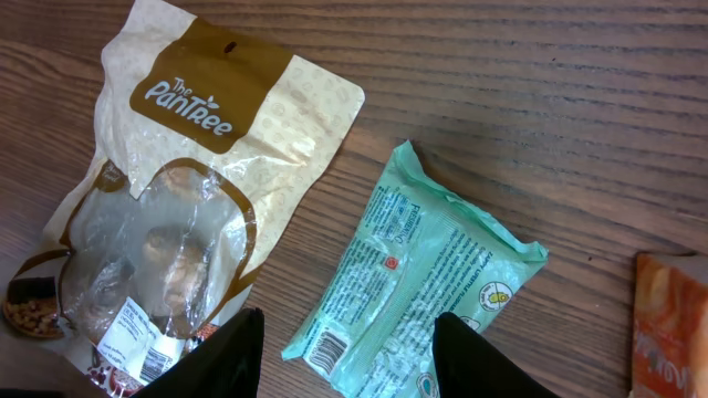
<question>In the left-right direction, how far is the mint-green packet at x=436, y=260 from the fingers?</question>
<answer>My estimate is 3.5 cm right.</answer>
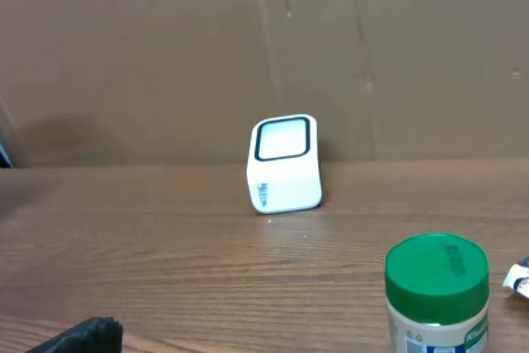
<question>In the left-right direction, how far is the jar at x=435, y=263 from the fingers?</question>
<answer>My estimate is 6.8 cm right.</answer>
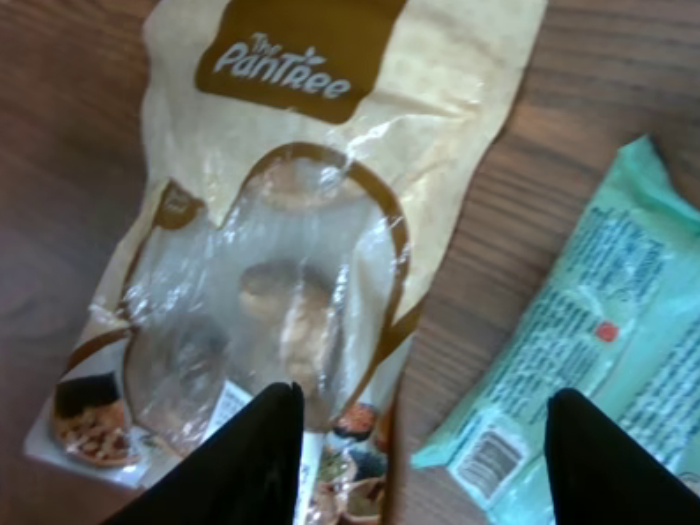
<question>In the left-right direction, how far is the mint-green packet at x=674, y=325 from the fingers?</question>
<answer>My estimate is 6.3 cm right.</answer>
